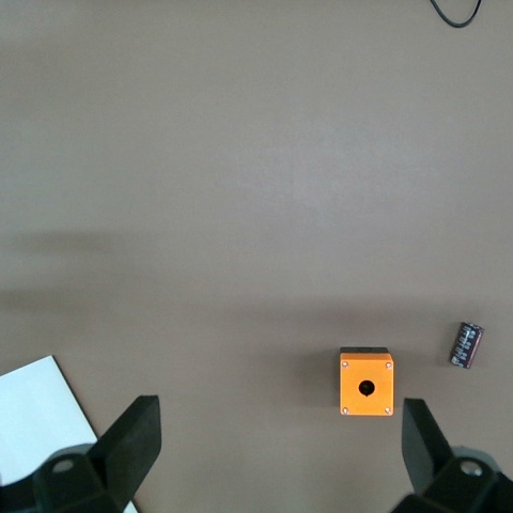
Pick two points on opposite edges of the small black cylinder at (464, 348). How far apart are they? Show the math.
Physical size ≈ 6.3 cm
Edge pixels: (458, 365), (473, 324)
Size in pixels = sqrt((473 - 458)^2 + (365 - 324)^2) = 44 px
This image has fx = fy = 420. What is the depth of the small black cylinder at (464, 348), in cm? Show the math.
Distance = focal length * physical size / size in pixels = 420 * 6.3 / 44 = 60.1 cm
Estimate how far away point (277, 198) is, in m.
0.613
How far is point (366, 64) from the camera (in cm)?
59.0
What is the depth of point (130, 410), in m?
0.136
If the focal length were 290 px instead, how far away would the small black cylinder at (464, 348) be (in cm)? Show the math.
Distance = focal length * physical size / size in pixels = 290 * 6.3 / 44 = 41.5 cm
